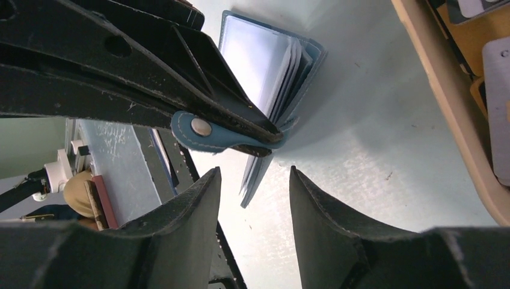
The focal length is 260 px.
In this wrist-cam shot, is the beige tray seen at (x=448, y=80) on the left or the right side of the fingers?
right
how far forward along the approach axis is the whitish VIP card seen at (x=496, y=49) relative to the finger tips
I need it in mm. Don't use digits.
seven millimetres
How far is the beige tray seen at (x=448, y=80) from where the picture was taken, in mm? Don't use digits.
one hundred millimetres
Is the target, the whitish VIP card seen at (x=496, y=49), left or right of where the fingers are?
right
